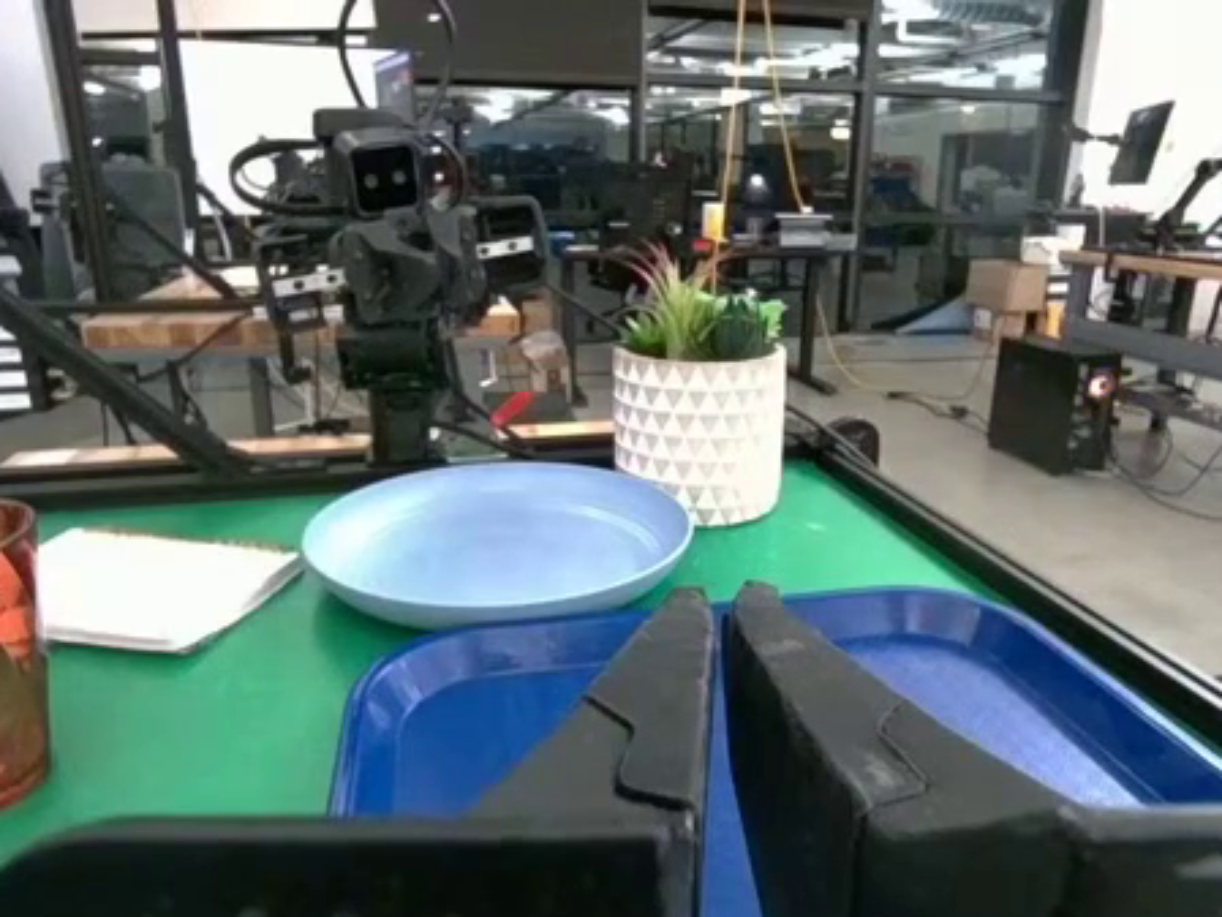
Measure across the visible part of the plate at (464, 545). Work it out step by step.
Real span ≈ 23.9 cm
Opposite edges: (306, 561), (688, 522)
Apparent span = √((688 − 306)² + (561 − 522)²) = 384 px
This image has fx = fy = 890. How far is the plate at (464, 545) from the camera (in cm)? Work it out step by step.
Distance from the camera = focal length × real span / apparent span = 890 × 23.9 / 384 = 55.4 cm
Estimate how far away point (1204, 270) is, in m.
2.996
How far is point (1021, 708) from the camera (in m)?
0.434
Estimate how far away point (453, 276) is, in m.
0.549
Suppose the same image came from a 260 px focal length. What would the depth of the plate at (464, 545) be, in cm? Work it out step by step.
Distance from the camera = focal length × real span / apparent span = 260 × 23.9 / 384 = 16.2 cm
